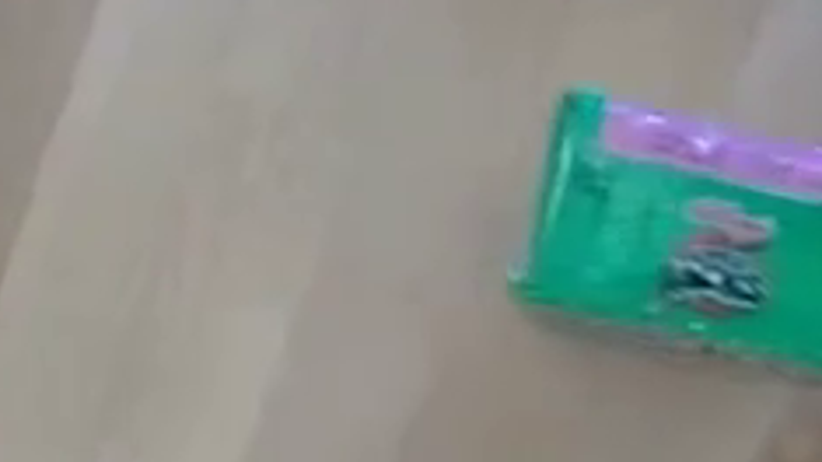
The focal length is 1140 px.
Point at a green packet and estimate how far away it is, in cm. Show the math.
Position in the image: (725, 239)
Endpoints: (698, 347), (748, 139)
Size in the image = √((748 − 698)² + (347 − 139)²) = 214 px
Physical size ≈ 3.8 cm
Depth = focal length × physical size / size in the image = 1140 × 3.8 / 214 = 20.2 cm
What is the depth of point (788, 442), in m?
0.323
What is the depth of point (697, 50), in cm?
32.2
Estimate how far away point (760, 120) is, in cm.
32.0
